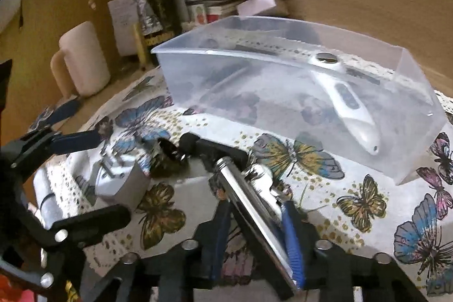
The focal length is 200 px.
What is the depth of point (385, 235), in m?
0.113
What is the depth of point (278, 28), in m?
0.239
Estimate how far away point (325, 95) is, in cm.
12.4
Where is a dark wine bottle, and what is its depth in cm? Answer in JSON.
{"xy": [159, 5], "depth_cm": 23.0}
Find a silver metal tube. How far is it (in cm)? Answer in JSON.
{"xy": [242, 195], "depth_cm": 12.4}
